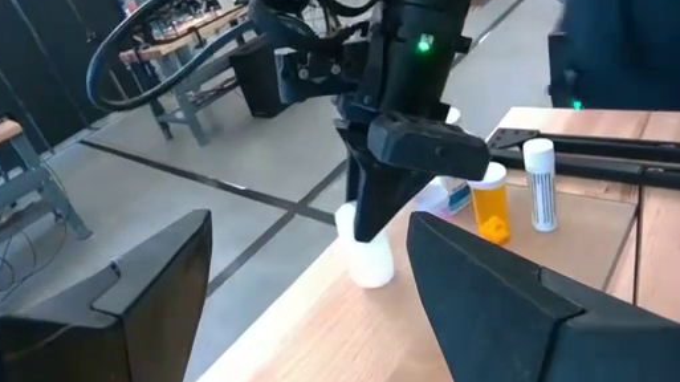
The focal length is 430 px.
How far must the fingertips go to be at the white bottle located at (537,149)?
0.247 m.
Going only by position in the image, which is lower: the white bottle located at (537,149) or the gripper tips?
The gripper tips.
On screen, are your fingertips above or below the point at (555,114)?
Below.
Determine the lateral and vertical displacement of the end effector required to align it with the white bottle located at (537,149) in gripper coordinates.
0.165 m to the right / 0.039 m down.
